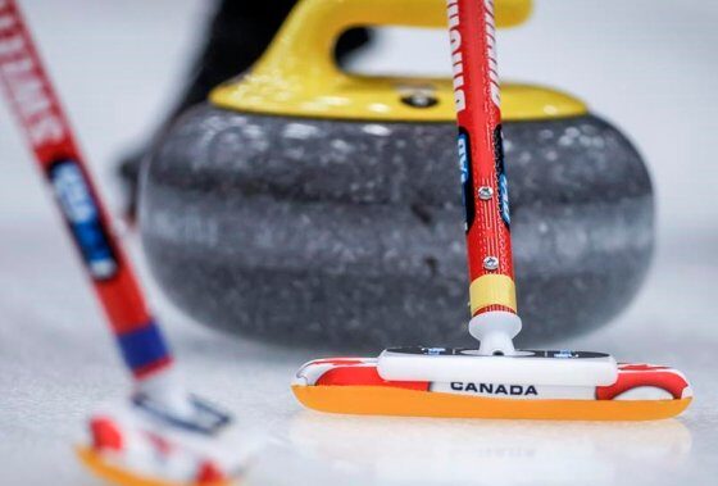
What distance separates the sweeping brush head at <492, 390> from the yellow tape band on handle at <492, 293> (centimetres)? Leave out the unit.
6.2

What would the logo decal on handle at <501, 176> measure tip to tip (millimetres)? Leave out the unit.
54

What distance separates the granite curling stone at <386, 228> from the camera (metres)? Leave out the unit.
1.280

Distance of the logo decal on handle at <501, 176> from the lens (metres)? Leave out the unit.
1.225

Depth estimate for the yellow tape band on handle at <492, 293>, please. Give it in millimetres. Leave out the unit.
1184

